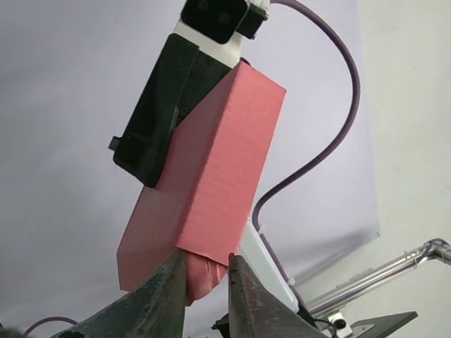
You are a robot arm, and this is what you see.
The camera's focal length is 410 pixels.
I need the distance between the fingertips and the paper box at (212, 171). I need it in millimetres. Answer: About 34mm straight-line.
